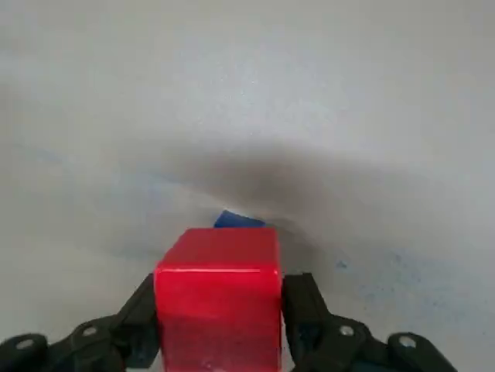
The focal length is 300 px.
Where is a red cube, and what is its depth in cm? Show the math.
Location: (217, 279)
Opposite edges: (155, 299), (280, 299)
Span in pixels = 280 - 155 = 125 px
True span ~ 4.7 cm
Depth = focal length * true span / span in pixels = 300 * 4.7 / 125 = 11.3 cm
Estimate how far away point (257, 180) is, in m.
0.212
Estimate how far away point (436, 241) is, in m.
0.211
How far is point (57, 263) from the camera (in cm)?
23.3
